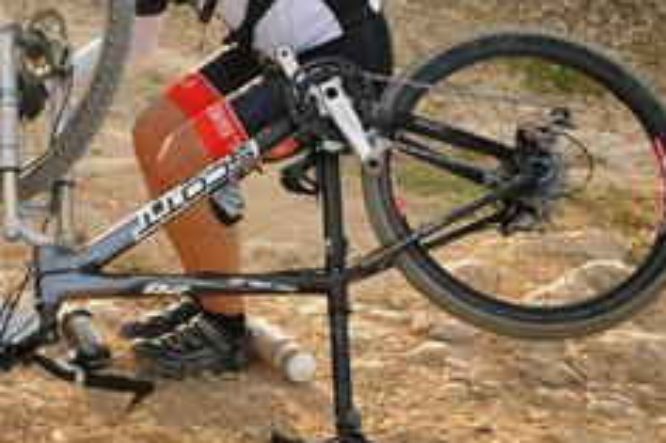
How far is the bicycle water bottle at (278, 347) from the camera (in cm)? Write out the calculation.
Edge pixels: (249, 327), (315, 374)
Real size ≈ 27.2 cm
Apparent size = sqrt((315 - 249)^2 + (374 - 327)^2) = 81 px
Focal length ≈ 1420 px
Depth = focal length * real size / apparent size = 1420 * 27.2 / 81 = 476.8 cm
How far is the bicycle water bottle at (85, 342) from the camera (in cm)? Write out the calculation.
Edge pixels: (75, 307), (95, 370)
Real size ≈ 20.1 cm
Apparent size = sqrt((95 - 75)^2 + (370 - 307)^2) = 66 px
Depth = focal length * real size / apparent size = 1420 * 20.1 / 66 = 432.5 cm
